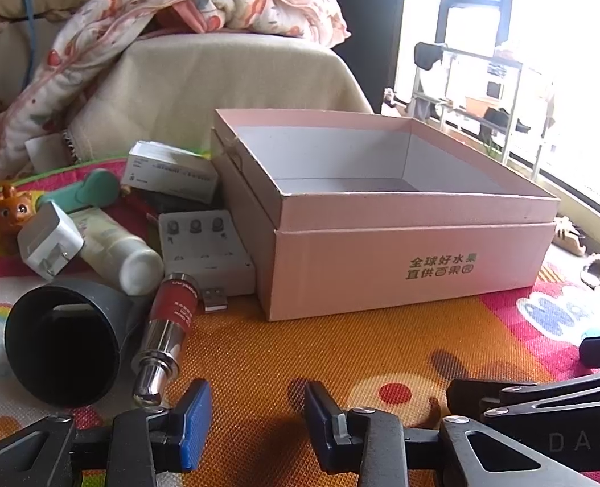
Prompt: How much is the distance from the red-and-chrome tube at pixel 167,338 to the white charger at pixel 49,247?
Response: 10.4 cm

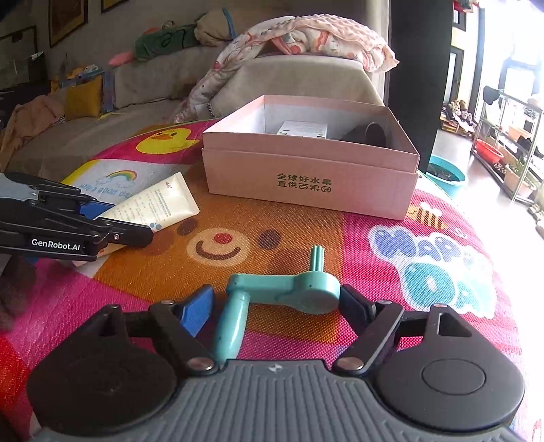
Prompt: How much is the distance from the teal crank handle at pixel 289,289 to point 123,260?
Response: 14.6 cm

